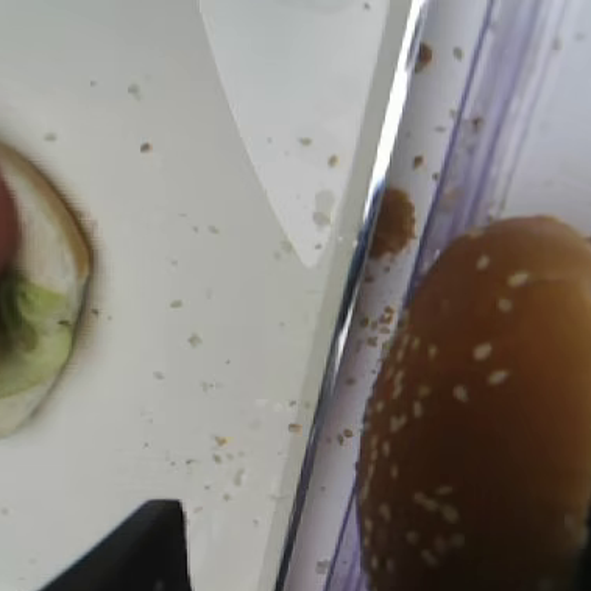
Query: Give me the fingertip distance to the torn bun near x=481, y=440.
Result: 0.029 meters, roughly.
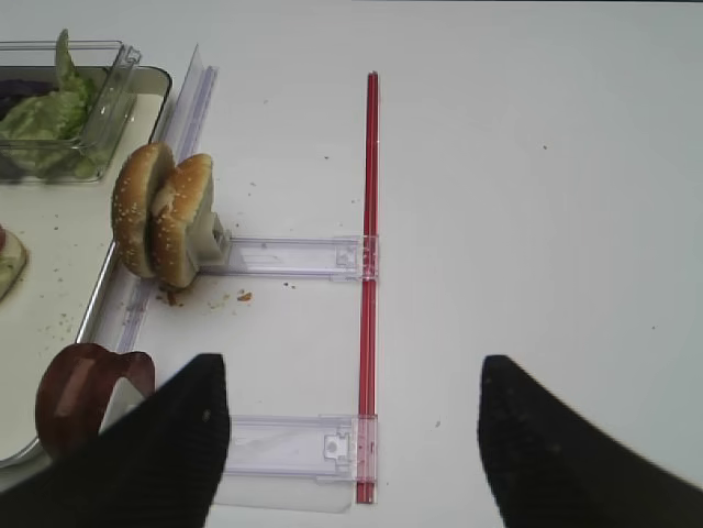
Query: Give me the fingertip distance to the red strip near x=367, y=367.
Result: 0.243 meters, roughly.
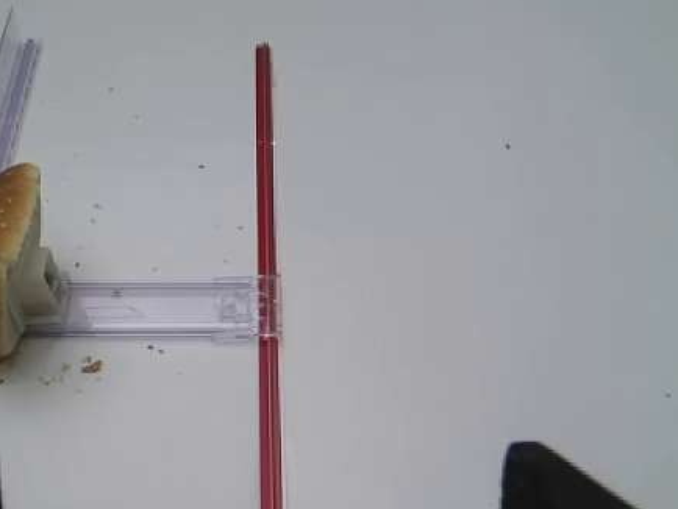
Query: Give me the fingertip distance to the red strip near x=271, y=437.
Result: 0.249 meters, roughly.
